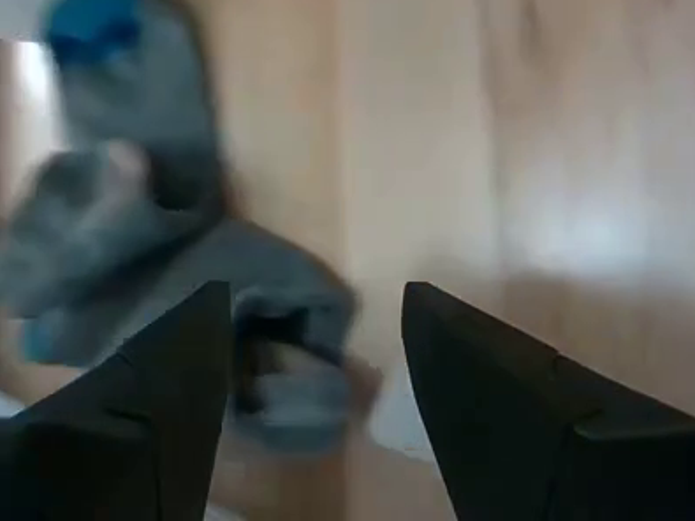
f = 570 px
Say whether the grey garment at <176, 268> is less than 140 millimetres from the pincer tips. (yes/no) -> yes
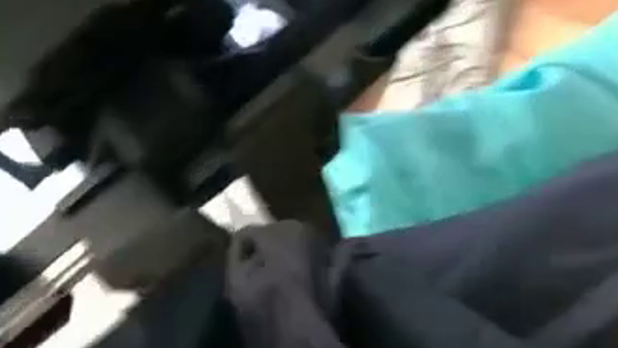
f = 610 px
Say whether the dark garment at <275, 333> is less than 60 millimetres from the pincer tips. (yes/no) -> yes
